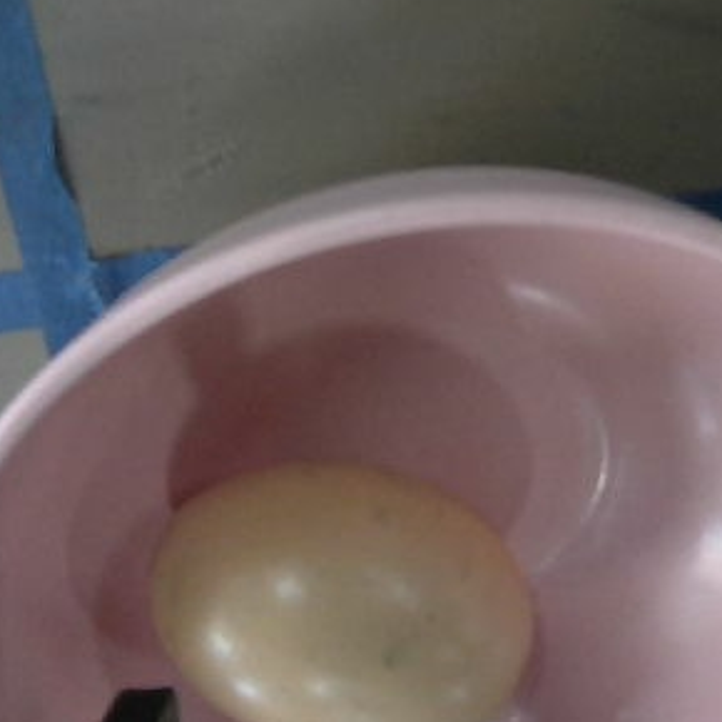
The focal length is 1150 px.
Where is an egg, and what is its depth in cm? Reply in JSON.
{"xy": [334, 603], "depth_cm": 16.7}
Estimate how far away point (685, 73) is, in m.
0.168
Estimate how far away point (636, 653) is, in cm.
19.2
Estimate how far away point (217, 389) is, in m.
0.170
